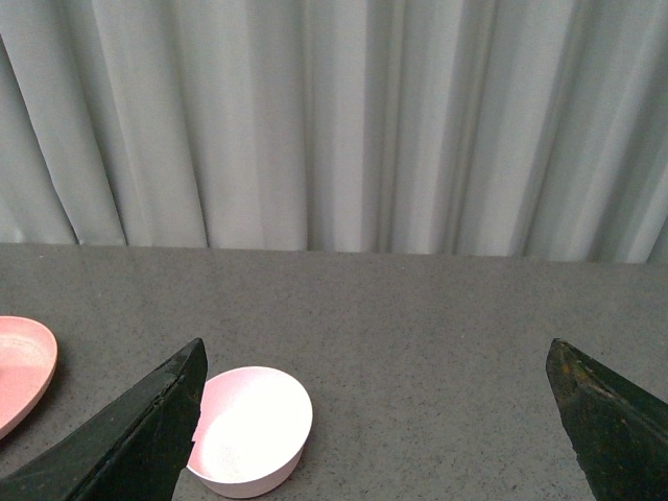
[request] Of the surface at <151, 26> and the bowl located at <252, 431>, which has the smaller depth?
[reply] I'd say the bowl located at <252, 431>.
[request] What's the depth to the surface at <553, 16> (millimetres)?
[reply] 530 mm.
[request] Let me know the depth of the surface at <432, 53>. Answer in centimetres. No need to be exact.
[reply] That's 57 cm.
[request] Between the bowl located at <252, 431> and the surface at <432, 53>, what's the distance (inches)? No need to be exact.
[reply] roughly 21 in
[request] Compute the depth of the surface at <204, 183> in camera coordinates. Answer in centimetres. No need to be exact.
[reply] Roughly 67 cm from the viewpoint.
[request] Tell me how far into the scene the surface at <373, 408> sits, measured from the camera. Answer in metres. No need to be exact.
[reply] It's 0.43 m away.
